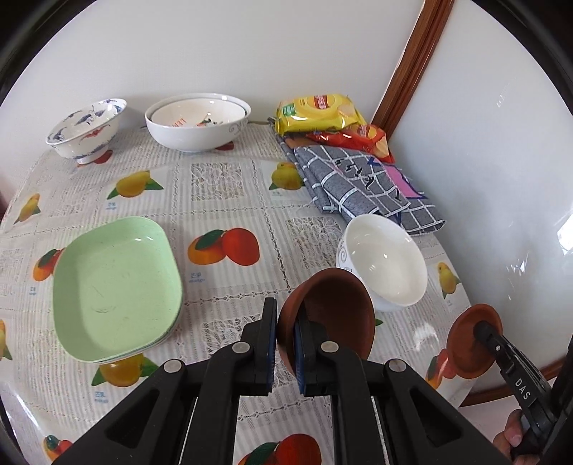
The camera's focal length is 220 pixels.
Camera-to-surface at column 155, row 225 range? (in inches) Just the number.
8
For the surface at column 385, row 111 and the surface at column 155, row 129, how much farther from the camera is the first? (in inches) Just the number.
10
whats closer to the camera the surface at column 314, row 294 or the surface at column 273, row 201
surface at column 314, row 294
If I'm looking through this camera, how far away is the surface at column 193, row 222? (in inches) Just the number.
10
